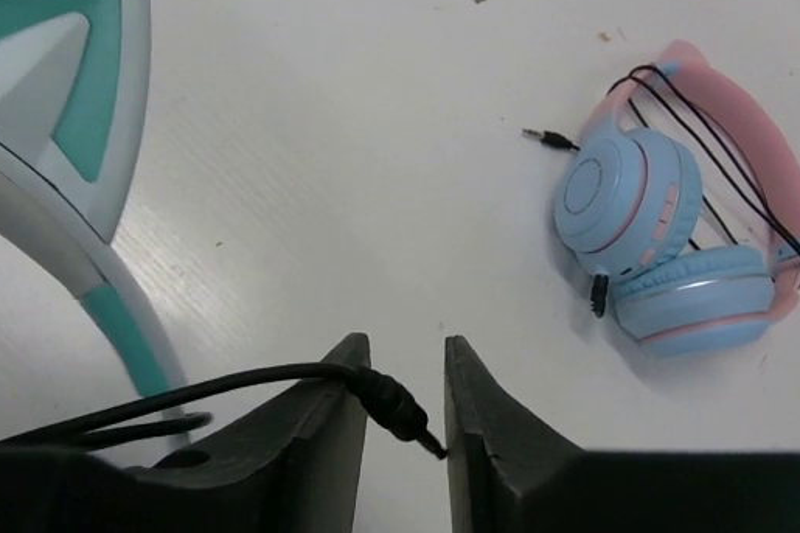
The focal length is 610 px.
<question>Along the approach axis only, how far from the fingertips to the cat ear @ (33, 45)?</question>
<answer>0.8 cm.</answer>
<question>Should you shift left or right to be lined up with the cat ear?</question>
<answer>Left.</answer>
